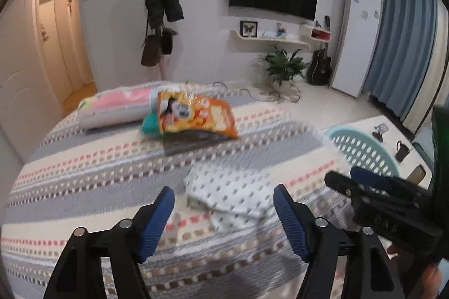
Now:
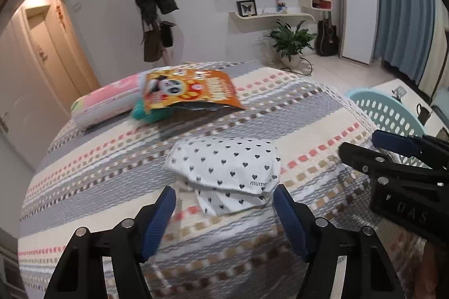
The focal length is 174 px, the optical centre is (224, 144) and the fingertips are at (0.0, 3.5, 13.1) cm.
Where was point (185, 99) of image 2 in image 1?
[194, 125]
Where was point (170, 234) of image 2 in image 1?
[173, 237]
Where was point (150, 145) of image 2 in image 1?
[155, 159]
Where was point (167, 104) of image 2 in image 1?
[179, 128]
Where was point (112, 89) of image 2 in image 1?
[124, 98]
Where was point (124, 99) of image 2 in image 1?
[134, 111]
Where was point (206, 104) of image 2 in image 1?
[210, 132]
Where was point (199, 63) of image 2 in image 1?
[202, 85]
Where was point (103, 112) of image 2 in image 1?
[111, 118]
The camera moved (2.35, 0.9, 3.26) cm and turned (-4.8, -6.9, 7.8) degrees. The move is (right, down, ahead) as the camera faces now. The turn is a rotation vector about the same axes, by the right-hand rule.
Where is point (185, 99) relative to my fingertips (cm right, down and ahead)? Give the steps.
Match in image 1: (194, 125)
Lens distortion: small
Corrected for the turn = (194, 125) rotated by (4.8, 6.9, -7.8) degrees = (212, 113)
Parallax in x = 212 - 185 = 27 px
Pixels from centre = 212 - 224 = -12 px
Depth = (focal length * move right - pixels from centre * move ahead) / parallax = (174 * 2.35 - (-12) * 3.26) / 27 = (408.9 - (-39.12)) / 27 = 448.02 / 27 = 16.6 cm
Right of the camera: about -3.8 cm
Down from the camera: about -4.5 cm
From the fingertips = (right, down, depth) - fingertips = (-3.8, -4.5, 16.6) - (0.0, 3.5, 13.1) = (-3.8, -8.0, 3.5) cm
Between the fingers? no
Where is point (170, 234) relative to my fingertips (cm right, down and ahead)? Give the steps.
Match in image 1: (173, 237)
Lens distortion: large, but it has little effect on this depth
Corrected for the turn = (173, 237) rotated by (4.8, 6.9, -7.8) degrees = (208, 221)
Parallax in x = 208 - 170 = 38 px
Pixels from centre = 208 - 224 = -16 px
Depth = (focal length * move right - pixels from centre * move ahead) / parallax = (174 * 2.35 - (-16) * 3.26) / 38 = (408.9 - (-52.16)) / 38 = 461.06 / 38 = 12.1 cm
Right of the camera: about -4.3 cm
Down from the camera: about 7.2 cm
From the fingertips = (right, down, depth) - fingertips = (-4.3, 7.2, 12.1) - (0.0, 3.5, 13.1) = (-4.3, 3.7, -1.0) cm
Between the fingers? no
